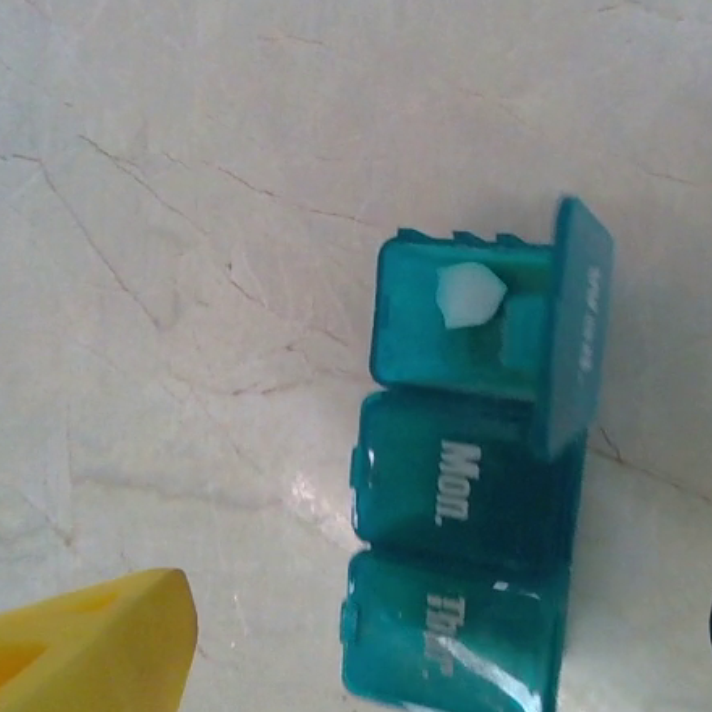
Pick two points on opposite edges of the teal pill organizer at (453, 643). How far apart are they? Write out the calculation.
Physical size ≈ 4.0 cm
Edge pixels: (343, 635), (560, 656)
Size in pixels = √((560 - 343)² + (656 - 635)²) = 218 px
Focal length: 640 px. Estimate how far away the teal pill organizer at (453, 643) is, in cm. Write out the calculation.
Distance from the camera = focal length · physical size / size in pixels = 640 · 4.0 / 218 = 11.7 cm
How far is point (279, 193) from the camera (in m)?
0.145
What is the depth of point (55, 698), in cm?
6.2
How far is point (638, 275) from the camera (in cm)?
12.0
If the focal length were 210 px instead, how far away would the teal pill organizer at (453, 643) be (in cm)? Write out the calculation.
Distance from the camera = focal length · physical size / size in pixels = 210 · 4.0 / 218 = 3.9 cm
